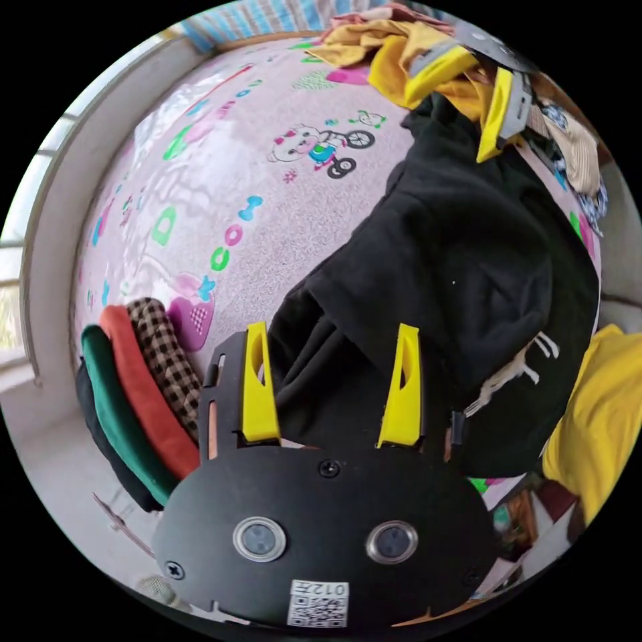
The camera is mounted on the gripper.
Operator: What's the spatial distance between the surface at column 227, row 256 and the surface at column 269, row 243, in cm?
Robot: Straight line: 7.6 cm.
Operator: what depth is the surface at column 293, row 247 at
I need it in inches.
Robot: Close to 9.6 in.
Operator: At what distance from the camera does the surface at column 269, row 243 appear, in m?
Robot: Its depth is about 0.250 m.
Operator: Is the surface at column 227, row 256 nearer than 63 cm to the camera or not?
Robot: yes
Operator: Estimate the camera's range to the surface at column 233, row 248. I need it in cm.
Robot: The depth is 26.0 cm.
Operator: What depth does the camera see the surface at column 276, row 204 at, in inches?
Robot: 9.5 in from the camera.
